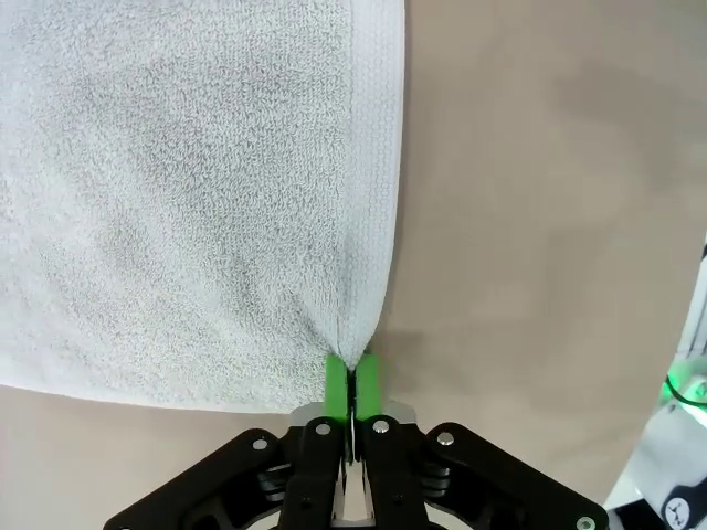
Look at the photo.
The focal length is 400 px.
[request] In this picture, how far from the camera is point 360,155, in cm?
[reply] about 13 cm
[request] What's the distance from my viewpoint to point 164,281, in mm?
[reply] about 146 mm
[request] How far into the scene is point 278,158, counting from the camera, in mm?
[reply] about 131 mm
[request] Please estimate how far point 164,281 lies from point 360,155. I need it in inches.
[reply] about 4 in
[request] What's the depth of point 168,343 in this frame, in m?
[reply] about 0.16 m
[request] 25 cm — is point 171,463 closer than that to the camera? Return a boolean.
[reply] true
